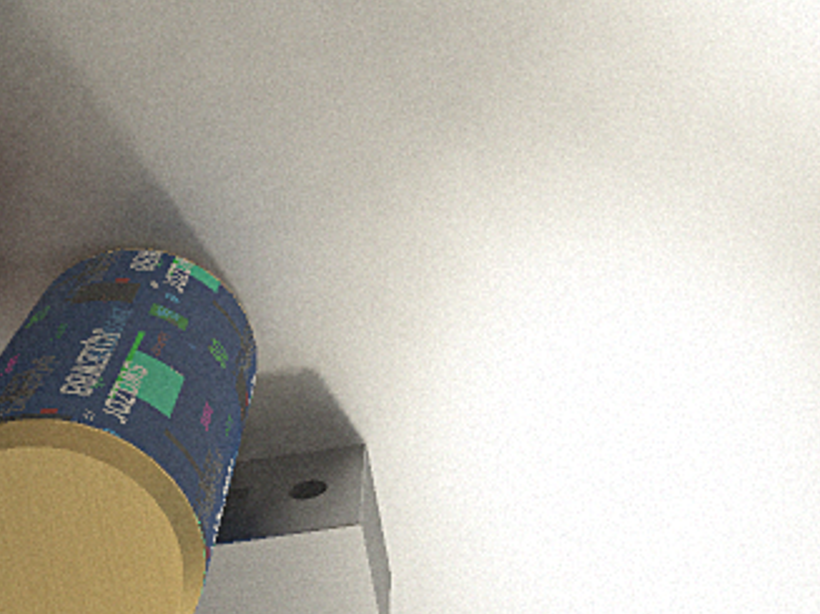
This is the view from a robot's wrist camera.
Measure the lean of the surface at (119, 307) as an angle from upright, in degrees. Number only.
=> 0
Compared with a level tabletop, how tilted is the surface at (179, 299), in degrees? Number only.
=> 90
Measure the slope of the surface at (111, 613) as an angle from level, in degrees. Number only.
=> 0
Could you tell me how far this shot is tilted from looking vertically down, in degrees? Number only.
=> 21
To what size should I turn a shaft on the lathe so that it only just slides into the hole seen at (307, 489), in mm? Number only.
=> 11
